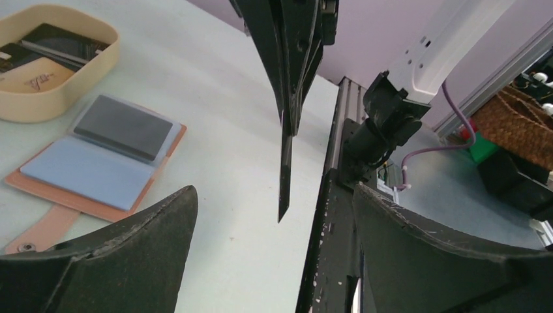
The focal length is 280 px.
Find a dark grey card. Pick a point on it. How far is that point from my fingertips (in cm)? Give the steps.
Where the fingertips would meet: pixel (275, 191), depth ≈ 14.9 cm
Dark grey card: pixel (120, 126), depth ≈ 30.8 cm
Forward = object depth - fingertip depth = 30.8 - 14.9 = 15.9 cm
Right of the fingertips ≈ -17.3 cm
Down from the fingertips ≈ -5.2 cm
Distance = sqrt(forward^2 + right^2 + down^2) = sqrt(15.9^2 + (-17.3)^2 + (-5.2)^2) = 24.1 cm
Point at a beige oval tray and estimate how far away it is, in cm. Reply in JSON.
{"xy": [25, 107], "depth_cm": 26.7}
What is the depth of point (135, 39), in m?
0.46
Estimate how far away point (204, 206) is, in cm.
31.1
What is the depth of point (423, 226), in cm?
8.8
